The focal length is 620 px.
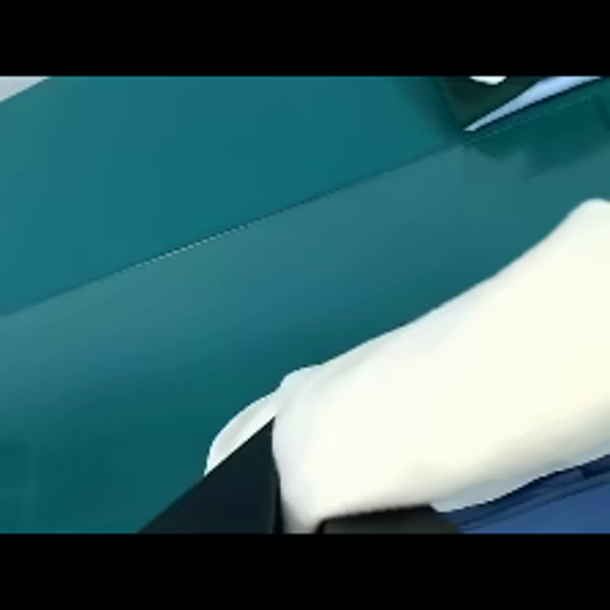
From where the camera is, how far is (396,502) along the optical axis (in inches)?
4.41

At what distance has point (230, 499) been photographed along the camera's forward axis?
11.6 centimetres

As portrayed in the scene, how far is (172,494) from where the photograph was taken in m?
0.541

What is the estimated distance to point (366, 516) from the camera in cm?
11.5
